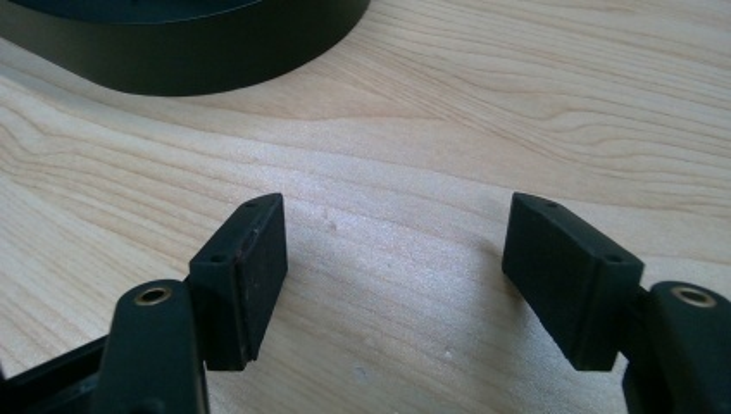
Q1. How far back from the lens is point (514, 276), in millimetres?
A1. 97 millimetres

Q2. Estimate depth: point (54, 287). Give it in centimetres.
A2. 10 centimetres

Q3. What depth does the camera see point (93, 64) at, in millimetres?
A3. 129 millimetres

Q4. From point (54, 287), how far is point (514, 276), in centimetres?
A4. 13 centimetres

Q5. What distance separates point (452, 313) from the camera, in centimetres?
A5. 10 centimetres

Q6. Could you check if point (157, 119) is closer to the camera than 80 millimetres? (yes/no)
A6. no

